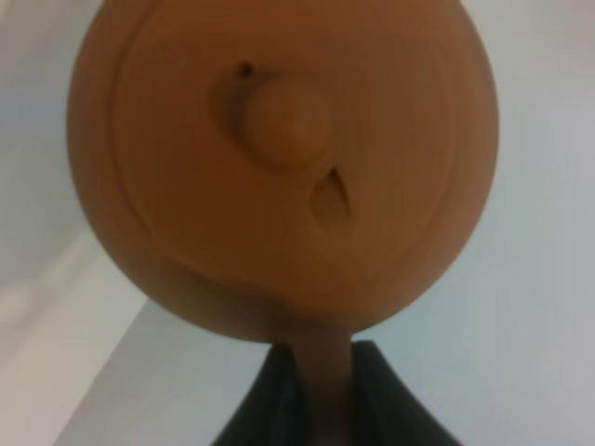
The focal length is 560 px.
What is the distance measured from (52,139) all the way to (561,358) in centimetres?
30.2

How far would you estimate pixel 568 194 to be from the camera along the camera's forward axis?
0.32 meters

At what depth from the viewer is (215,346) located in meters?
0.31

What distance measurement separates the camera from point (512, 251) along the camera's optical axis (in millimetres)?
333

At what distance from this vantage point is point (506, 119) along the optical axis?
31.1cm

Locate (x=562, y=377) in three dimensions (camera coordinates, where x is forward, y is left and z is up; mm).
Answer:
(345, -159, -93)

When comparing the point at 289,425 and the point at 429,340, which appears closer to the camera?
the point at 289,425

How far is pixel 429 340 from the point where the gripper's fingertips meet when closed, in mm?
248

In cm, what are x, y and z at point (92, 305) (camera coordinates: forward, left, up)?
(28.6, 10.4, -4.1)

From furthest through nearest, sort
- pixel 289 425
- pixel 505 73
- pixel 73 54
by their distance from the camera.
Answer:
pixel 505 73
pixel 73 54
pixel 289 425

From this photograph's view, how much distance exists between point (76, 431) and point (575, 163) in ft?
1.02

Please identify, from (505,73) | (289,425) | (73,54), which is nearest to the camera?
(289,425)

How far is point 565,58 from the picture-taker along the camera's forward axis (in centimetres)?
29.5

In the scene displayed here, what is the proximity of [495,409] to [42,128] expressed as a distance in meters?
0.31

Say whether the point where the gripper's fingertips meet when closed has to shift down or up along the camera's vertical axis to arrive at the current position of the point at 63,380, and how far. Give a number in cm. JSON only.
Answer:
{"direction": "down", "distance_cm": 5.3}

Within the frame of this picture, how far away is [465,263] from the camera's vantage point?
0.34m

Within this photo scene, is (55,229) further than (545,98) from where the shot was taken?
No

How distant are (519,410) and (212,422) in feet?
0.63

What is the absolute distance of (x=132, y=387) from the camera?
31.7cm

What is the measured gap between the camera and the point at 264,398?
9.3cm

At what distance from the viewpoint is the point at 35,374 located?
0.27 m

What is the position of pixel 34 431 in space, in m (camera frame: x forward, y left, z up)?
(0.298, 0.138, -0.108)

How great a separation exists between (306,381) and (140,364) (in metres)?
0.23

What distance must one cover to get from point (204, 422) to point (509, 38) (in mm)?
260

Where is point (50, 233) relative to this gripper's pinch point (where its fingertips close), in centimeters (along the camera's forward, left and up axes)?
(10.7, 10.2, 2.6)

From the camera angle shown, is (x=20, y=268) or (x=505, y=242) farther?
(x=505, y=242)

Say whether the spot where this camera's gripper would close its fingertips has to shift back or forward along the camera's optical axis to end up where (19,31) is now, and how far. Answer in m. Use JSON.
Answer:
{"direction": "forward", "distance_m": 0.046}
